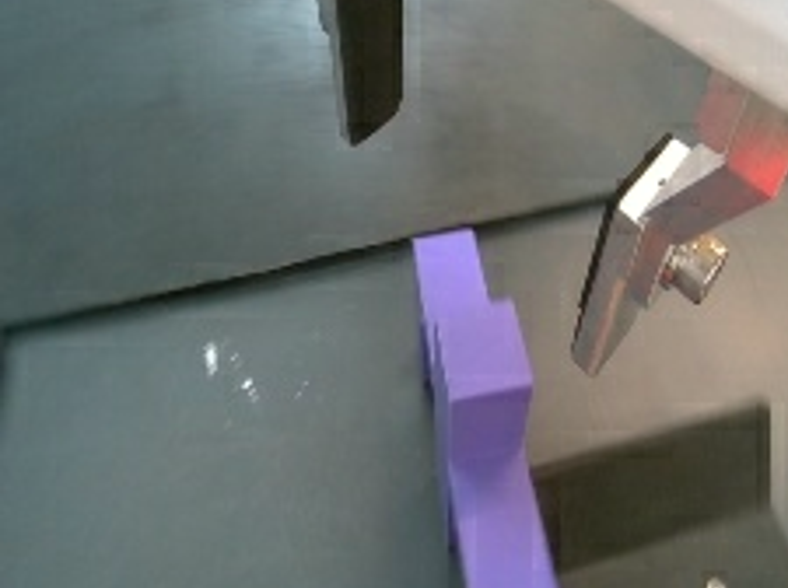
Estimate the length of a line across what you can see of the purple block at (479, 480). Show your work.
Actual size ~ 3.1 cm
Endpoints: (446, 486), (526, 474)
Size in pixels = sqrt((526 - 446)**2 + (486 - 474)**2) = 81 px
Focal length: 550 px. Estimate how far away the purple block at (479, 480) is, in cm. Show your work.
Distance from the camera = focal length * actual size / size in pixels = 550 * 3.1 / 81 = 21.0 cm
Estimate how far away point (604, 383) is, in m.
0.31
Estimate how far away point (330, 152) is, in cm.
34.2
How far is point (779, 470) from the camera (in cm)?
28.5
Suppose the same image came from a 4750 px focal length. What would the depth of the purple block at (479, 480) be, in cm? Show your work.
Distance from the camera = focal length * actual size / size in pixels = 4750 * 3.1 / 81 = 181.8 cm
